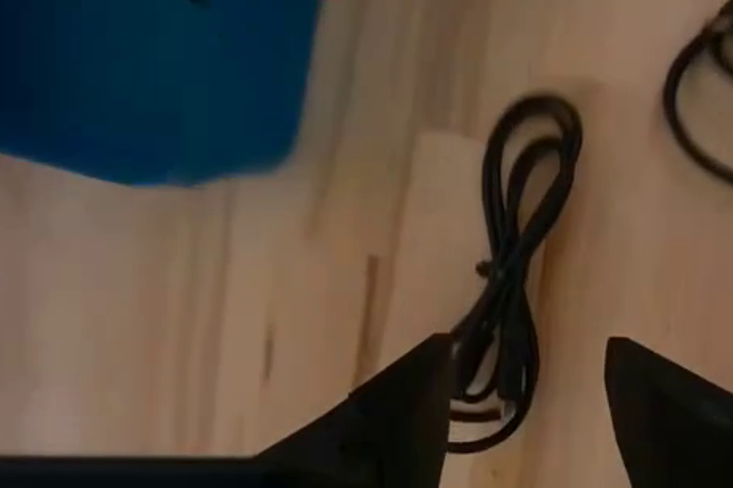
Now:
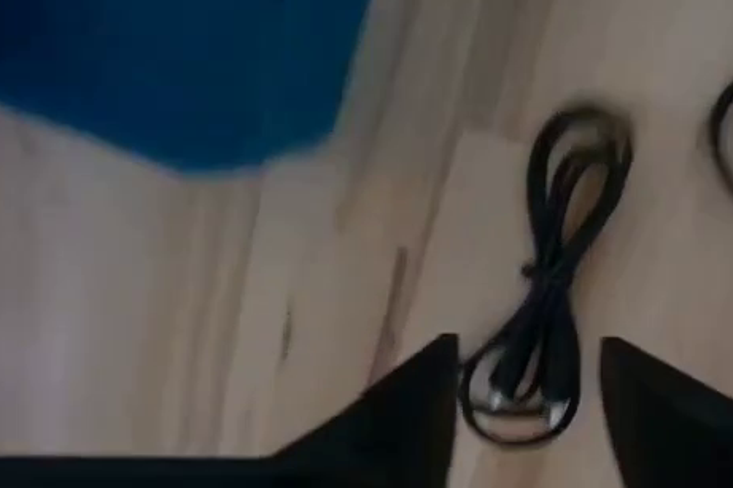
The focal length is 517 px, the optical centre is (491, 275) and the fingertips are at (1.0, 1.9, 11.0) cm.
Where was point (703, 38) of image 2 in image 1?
[645, 14]
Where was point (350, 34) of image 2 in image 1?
[304, 49]
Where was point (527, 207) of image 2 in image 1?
[483, 204]
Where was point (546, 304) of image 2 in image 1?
[499, 299]
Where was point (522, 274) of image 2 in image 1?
[477, 271]
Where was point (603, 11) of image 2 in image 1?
[545, 2]
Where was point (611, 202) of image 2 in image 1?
[569, 188]
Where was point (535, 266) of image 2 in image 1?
[490, 261]
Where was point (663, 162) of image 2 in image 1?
[622, 143]
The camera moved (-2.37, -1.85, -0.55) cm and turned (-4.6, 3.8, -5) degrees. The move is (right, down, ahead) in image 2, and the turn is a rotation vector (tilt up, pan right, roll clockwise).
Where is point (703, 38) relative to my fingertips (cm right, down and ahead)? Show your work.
Match in image 1: (645, 14)
Lens distortion: small
Without the rotation = (645, 14) rotated by (4.6, -3.8, 5) degrees = (639, -21)
Parallax in x = 639 - 703 = -64 px
Pixels from centre = 639 - 491 = 148 px
Depth = (focal length × move right - pixels from centre × move ahead) / parallax = (517 × (-2.37) - 148 × (-0.55)) / (-64) = (-1225.29 - (-81.4)) / (-64) = -1143.89 / (-64) = 17.9 cm
Right of the camera = (x - centre x) × depth / focal length = (703 - 491) × 17.9 / 517 = 7.3 cm
Down from the camera = (y - centre y) × depth / focal length = (38 - 275) × 17.9 / 517 = -8.2 cm
From the fingertips = (right, down, depth) - fingertips = (7.3, -8.2, 17.9) - (1.0, 1.9, 11.0) = (6.3, -10.1, 6.9) cm
Between the fingers? no
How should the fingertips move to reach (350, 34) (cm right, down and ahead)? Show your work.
Match in image 1: (304, 49)
Lens distortion: small
Without the rotation = (304, 49) rotated by (4.6, -3.8, 5) degrees = (279, -28)
Parallax in x = 279 - 350 = -71 px
Pixels from centre = 279 - 491 = -212 px
Depth = (focal length × move right - pixels from centre × move ahead) / parallax = (517 × (-2.37) - (-212) × (-0.55)) / (-71) = (-1225.29 - 116.6) / (-71) = -1341.89 / (-71) = 18.9 cm
Right of the camera = (x - centre x) × depth / focal length = (350 - 491) × 18.9 / 517 = -5.2 cm
Down from the camera = (y - centre y) × depth / focal length = (34 - 275) × 18.9 / 517 = -8.8 cm
From the fingertips = (right, down, depth) - fingertips = (-5.2, -8.8, 18.9) - (1.0, 1.9, 11.0) = (-6.2, -10.7, 7.9) cm
Between the fingers? no
